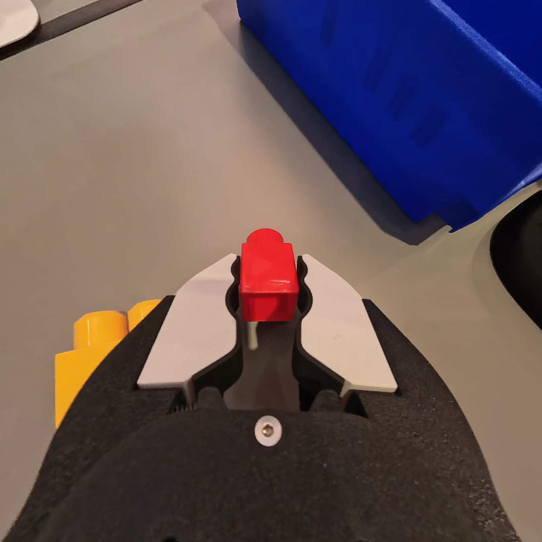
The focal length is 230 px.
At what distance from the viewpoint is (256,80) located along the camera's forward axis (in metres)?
0.21

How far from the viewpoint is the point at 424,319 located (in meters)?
0.17

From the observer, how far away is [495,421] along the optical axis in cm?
15.1

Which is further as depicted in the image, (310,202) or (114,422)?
(310,202)

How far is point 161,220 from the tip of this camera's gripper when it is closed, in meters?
0.10

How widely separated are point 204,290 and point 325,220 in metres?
0.12

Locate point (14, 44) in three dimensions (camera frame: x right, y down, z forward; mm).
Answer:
(-243, -214, 215)

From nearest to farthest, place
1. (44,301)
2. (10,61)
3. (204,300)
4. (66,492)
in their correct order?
(66,492)
(204,300)
(44,301)
(10,61)

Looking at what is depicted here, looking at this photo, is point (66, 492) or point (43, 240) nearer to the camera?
point (66, 492)

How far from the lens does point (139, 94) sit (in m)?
0.20

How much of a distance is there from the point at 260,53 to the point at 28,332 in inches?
11.93

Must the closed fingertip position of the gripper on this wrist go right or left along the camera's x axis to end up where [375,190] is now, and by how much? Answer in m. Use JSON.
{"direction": "right", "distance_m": 0.087}

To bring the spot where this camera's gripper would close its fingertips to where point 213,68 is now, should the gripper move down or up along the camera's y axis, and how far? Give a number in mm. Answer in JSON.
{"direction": "up", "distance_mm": 182}

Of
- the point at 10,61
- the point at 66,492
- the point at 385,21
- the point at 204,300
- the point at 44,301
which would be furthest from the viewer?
the point at 10,61

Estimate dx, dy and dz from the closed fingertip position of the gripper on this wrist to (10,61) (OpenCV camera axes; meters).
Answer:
(-0.239, -0.186, 0.065)

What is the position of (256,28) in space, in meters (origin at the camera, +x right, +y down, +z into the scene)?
(-0.013, -0.223, 0.209)

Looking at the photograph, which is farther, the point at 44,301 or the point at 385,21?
the point at 44,301

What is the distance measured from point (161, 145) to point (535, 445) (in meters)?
0.35

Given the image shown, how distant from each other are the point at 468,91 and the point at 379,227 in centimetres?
9.2

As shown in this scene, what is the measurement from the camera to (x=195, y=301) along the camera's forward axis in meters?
0.09

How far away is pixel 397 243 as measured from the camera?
178mm

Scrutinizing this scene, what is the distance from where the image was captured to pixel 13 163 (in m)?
0.19

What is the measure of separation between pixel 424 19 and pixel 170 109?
0.623ft

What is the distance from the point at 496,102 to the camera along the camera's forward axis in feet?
0.31

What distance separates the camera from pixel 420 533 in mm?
37

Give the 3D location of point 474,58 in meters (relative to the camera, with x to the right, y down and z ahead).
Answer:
(0.082, -0.086, 0.091)

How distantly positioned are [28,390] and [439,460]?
0.22 metres
